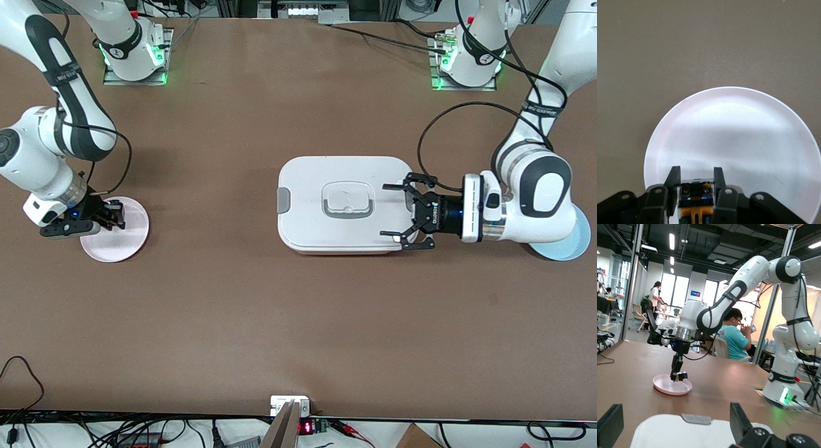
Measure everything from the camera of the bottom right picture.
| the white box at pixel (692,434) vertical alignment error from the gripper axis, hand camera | 13 centimetres down |
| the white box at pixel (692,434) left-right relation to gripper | right |
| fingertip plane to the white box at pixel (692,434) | 16 centimetres |
